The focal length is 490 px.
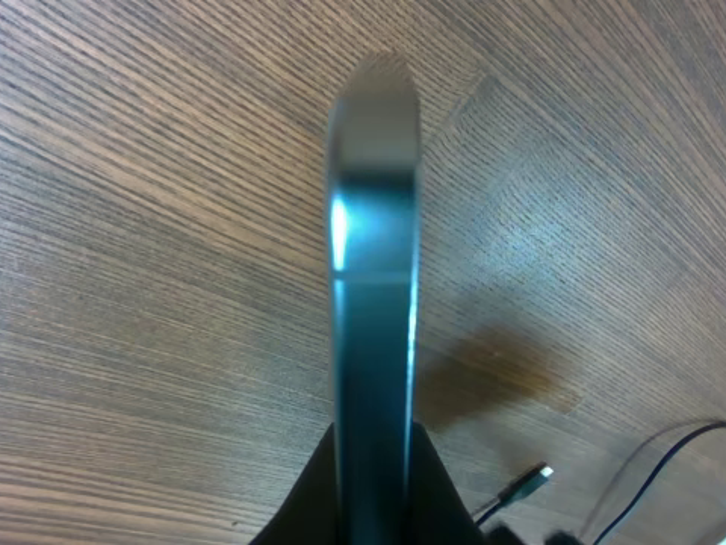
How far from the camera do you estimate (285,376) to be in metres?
0.212

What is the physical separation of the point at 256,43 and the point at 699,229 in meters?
0.228

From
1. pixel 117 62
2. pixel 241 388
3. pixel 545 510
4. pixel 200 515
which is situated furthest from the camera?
pixel 545 510

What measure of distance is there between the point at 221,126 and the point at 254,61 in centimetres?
2.2

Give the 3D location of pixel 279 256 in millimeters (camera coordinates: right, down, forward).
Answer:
(-31, -6, 181)

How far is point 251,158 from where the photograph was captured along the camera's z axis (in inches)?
6.29

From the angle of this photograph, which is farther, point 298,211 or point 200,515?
point 200,515

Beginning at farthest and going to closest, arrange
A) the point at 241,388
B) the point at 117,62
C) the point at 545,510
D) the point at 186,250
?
the point at 545,510 → the point at 241,388 → the point at 186,250 → the point at 117,62

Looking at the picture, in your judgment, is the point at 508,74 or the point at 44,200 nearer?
the point at 44,200

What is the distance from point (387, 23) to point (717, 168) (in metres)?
0.176

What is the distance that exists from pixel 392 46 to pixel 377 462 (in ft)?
0.432

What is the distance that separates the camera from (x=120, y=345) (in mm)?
182

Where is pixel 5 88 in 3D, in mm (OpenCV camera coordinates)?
(-95, -49, 132)

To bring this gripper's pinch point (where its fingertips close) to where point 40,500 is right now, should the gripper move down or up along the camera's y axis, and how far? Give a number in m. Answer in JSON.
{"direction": "down", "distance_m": 0.062}

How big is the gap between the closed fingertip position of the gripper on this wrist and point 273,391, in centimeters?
12.7

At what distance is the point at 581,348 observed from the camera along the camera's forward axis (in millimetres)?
262

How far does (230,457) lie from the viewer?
0.749 ft

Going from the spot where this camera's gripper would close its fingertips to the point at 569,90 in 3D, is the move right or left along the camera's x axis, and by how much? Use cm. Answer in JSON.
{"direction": "right", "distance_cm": 7.5}

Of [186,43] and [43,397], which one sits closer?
[186,43]

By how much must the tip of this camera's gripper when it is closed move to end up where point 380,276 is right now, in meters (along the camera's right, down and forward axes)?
(0.000, -0.034, -0.040)

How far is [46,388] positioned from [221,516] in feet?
0.376

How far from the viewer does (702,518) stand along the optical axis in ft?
1.507

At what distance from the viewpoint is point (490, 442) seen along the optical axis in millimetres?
284

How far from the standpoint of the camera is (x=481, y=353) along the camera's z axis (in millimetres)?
241

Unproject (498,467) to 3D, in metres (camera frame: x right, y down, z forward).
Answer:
(0.084, 0.121, 0.300)

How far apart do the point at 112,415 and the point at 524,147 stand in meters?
0.193

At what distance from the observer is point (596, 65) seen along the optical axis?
0.178 metres
